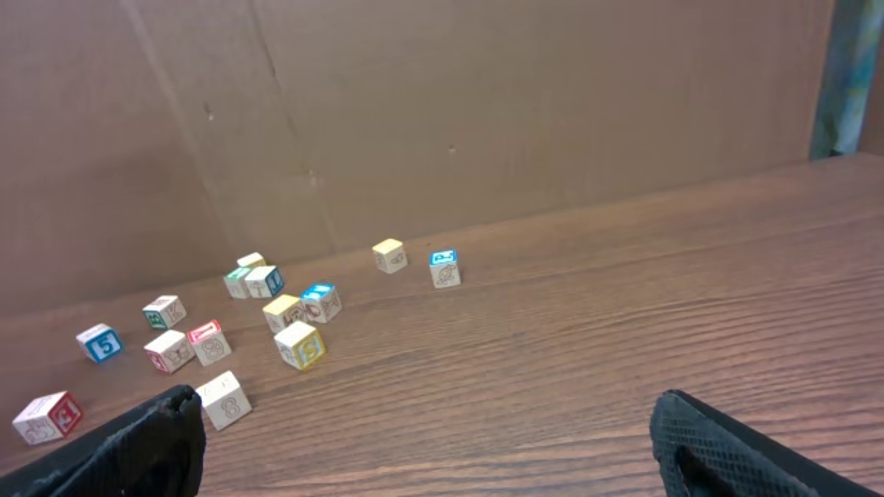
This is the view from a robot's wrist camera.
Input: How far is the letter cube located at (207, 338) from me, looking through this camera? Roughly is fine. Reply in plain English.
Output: It's about 45 centimetres away.
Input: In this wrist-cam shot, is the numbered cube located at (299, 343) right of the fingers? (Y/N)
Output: N
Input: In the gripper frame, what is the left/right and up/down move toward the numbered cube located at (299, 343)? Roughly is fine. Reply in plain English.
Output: The gripper should go 13 centimetres left and 18 centimetres down.
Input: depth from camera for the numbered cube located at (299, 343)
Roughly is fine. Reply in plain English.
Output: 41 centimetres from the camera.
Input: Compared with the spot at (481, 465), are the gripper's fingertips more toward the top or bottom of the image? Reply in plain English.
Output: The gripper's fingertips are nearer the top of the image than the spot at (481, 465).
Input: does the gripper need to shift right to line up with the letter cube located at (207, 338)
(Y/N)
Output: N
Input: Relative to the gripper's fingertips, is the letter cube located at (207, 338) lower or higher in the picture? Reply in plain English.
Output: In the picture, the letter cube located at (207, 338) appears higher than the gripper's fingertips.
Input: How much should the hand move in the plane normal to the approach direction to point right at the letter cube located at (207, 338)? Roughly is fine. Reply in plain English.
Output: In gripper coordinates, pointing the fingers straight at the letter cube located at (207, 338) calls for a shift of 24 centimetres left and 20 centimetres down.
